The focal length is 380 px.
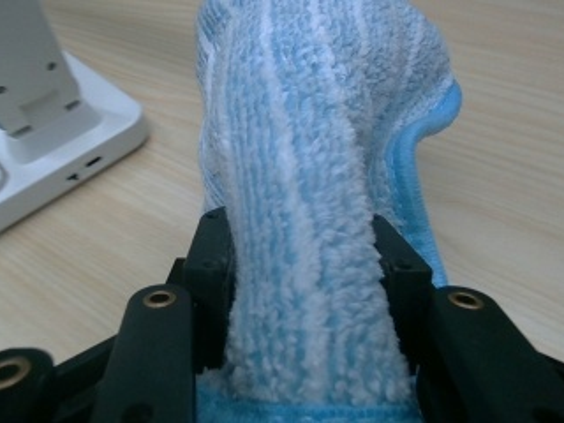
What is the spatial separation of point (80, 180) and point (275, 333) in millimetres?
163

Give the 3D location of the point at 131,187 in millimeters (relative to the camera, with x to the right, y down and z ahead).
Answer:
(-77, -12, 191)

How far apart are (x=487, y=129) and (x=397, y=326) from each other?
0.182 m

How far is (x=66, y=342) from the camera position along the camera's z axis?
0.470 ft

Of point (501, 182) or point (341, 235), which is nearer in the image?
point (341, 235)

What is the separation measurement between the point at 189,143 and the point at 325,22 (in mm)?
138

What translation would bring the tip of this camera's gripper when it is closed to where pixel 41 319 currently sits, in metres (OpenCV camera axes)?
(-0.099, 0.038, 0.036)

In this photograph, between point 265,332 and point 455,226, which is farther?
point 455,226

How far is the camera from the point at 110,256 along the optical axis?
0.547 ft

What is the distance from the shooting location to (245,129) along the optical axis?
82 mm

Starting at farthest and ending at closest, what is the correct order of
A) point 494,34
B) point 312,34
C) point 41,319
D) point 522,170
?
point 494,34, point 522,170, point 41,319, point 312,34

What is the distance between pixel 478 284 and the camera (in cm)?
16.0

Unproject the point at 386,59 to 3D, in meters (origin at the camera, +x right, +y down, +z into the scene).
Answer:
(0.024, -0.036, 0.091)

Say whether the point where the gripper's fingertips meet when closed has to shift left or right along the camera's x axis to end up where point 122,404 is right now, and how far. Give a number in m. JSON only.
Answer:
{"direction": "left", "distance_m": 0.021}

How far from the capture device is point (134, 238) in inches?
6.80

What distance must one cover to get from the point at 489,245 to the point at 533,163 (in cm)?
6.2

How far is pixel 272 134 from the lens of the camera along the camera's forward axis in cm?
8.0

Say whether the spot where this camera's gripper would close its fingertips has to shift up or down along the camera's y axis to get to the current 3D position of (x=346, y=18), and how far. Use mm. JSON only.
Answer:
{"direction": "up", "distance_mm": 51}

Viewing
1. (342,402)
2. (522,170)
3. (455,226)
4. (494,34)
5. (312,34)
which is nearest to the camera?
(342,402)

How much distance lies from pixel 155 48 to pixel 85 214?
0.150 meters

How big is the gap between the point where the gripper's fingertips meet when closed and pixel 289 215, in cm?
3.8

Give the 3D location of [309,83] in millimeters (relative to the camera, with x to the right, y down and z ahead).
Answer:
(6, -28, 83)

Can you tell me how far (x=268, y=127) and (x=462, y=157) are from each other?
0.156 m

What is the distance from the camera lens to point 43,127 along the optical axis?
0.176 meters

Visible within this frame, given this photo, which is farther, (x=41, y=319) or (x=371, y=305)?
(x=41, y=319)

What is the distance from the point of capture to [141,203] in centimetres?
18.5

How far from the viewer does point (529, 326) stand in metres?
0.150
